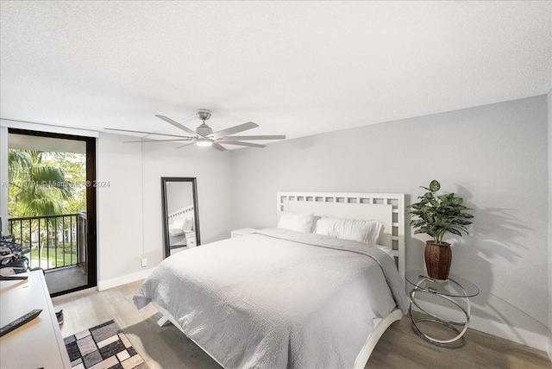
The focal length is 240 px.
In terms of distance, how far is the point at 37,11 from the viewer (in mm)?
1105

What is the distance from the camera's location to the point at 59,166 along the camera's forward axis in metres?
3.29

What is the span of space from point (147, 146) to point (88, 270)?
206 cm

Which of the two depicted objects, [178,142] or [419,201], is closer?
[419,201]

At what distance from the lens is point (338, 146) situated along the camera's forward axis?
360 cm

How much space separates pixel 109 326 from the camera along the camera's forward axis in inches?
100

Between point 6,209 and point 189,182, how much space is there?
232cm

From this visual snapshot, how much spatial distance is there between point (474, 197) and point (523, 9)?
6.30 feet

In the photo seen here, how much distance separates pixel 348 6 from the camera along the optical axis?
1.11 m

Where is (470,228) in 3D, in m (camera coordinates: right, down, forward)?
(2.07, 0.46, 2.53)

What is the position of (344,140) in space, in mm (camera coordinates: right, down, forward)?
(1020, -661, 3527)

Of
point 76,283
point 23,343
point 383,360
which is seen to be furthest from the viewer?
point 76,283

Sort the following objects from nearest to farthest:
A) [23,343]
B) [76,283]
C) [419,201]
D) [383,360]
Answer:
[23,343], [383,360], [419,201], [76,283]

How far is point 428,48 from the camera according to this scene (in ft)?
4.79

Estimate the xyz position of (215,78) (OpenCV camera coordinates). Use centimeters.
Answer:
(-46, -81, 181)

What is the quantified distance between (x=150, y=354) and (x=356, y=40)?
2.95 m

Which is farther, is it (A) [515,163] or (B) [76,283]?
(B) [76,283]

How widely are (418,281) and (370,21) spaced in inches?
95.5

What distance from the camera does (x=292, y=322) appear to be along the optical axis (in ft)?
4.83

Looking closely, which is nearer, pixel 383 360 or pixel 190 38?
pixel 190 38

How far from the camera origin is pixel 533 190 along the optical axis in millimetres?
2227

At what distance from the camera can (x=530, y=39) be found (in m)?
1.37

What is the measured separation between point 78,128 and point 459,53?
423 centimetres
